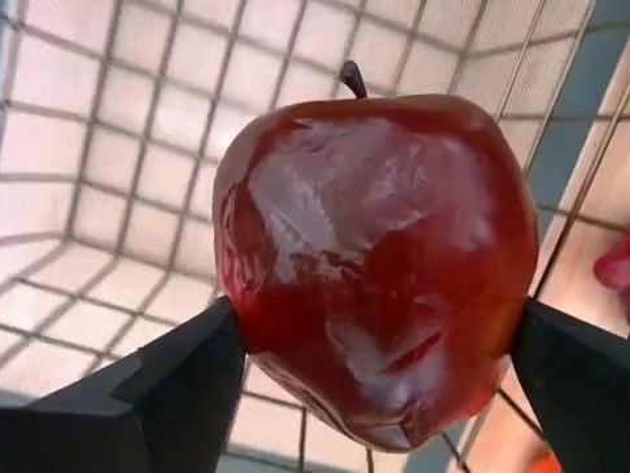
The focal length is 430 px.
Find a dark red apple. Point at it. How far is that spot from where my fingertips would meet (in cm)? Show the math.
Where the fingertips would meet: pixel (376, 314), depth ≈ 11.0 cm
Dark red apple: pixel (376, 209), depth ≈ 8.0 cm
Ahead = object depth − fingertip depth = 8.0 − 11.0 = -3.0 cm
Right of the fingertips ≈ -0.3 cm
Down from the fingertips ≈ -2.5 cm
Distance = √(ahead² + right² + down²) = √((-3.0)² + (-0.3)² + (-2.5)²) = 3.9 cm
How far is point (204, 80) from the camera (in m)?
0.192
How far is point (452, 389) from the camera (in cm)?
8.8
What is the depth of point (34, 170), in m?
0.196
